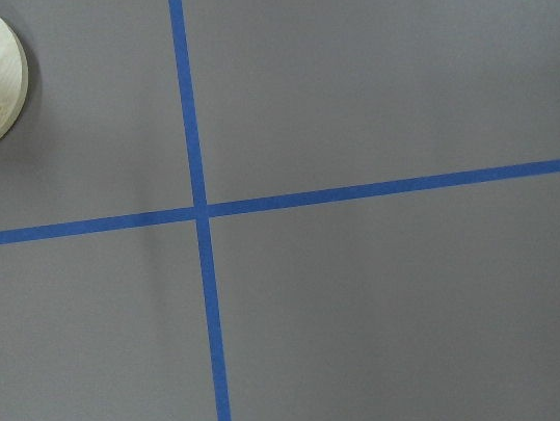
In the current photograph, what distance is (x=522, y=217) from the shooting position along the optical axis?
1.221 ft

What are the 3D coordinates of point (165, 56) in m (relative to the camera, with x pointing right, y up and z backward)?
(-0.089, 0.120, -0.382)

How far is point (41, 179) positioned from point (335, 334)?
0.25 m

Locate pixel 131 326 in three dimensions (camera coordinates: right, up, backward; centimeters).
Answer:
(-11.1, -8.7, -36.6)

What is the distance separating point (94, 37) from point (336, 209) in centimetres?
23.0

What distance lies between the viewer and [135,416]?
36.1 centimetres

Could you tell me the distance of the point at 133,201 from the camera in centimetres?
37.4

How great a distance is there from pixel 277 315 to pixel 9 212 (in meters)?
0.22

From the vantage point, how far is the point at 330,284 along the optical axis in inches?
14.51

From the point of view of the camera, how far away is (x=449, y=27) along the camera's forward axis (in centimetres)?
38.4

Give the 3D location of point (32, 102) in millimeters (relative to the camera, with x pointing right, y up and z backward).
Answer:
(-189, 83, -379)

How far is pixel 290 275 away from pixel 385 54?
0.624 feet

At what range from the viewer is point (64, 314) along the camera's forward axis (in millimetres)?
367

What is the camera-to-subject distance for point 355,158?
14.80 inches

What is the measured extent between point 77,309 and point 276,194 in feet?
0.57

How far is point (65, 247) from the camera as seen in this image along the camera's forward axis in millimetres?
371

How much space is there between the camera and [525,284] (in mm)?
368

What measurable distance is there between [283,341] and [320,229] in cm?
9.0
